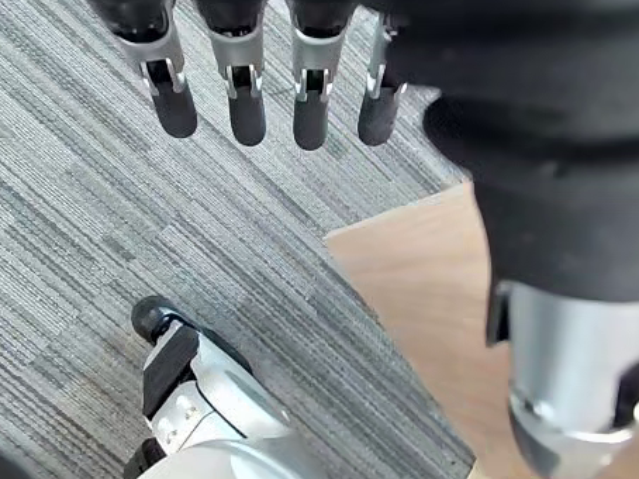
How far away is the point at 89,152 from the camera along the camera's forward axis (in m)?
0.560

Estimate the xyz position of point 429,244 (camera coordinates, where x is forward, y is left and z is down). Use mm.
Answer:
(365, -93, 4)

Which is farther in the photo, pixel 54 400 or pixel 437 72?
pixel 54 400

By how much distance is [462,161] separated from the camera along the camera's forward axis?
0.053 m

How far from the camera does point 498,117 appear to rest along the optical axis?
4.6cm

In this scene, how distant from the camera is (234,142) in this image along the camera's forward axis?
2.054ft

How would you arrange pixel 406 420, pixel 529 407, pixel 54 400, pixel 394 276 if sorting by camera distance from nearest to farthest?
1. pixel 529 407
2. pixel 394 276
3. pixel 54 400
4. pixel 406 420

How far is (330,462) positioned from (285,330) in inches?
7.62

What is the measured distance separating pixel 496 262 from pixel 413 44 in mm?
32

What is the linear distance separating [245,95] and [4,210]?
1.705ft

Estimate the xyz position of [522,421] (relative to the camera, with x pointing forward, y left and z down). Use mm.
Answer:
(76, -34, 31)

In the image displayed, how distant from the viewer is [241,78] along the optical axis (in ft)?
0.491

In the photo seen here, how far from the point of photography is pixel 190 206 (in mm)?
596

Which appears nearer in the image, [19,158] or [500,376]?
[500,376]

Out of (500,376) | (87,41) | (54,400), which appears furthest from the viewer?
(87,41)

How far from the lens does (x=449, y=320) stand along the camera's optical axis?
42.5 centimetres

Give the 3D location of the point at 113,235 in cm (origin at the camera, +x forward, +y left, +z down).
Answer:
(55.9, 27.6, -0.5)

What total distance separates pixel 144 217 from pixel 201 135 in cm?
14.5

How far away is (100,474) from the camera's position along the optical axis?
527 mm

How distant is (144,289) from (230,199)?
171 mm

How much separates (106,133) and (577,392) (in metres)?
0.626

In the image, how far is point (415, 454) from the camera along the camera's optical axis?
664 mm

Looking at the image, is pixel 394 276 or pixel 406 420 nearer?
pixel 394 276
